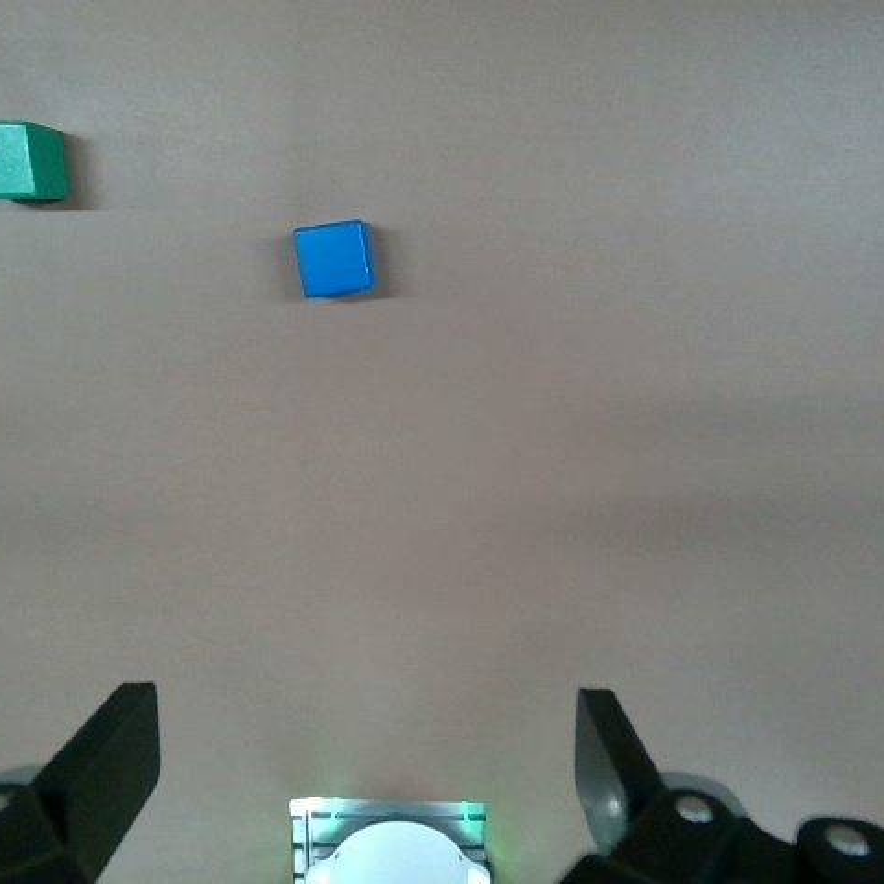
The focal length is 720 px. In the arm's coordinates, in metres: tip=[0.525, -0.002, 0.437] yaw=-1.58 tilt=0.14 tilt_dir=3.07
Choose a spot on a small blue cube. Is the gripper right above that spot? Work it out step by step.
Small blue cube: pixel (334, 256)
Spot straight below the gripper: (408, 380)
Error right in the image ≈ -0.052 m
Error up in the image ≈ 0.100 m
Image right, in the arm's axes = (cos(yaw), sin(yaw)) = (cos(-1.58), sin(-1.58)) = (-0.009, -1.000)
Image up, in the arm's axes = (-sin(yaw), cos(yaw)) = (1.000, -0.009)
Move = error right × image right + error up × image up = -0.052 × (-0.009, -1.000) + 0.100 × (1.000, -0.009) = (0.100, 0.051) m
New position = tip + move = (0.525, -0.002) + (0.100, 0.051) = (0.625, 0.049) m
Distance to move = √(0.100² + 0.051²) = 0.112 m
Lined up (within 0.02 m)? 0.112 ≥ 0.02, so no
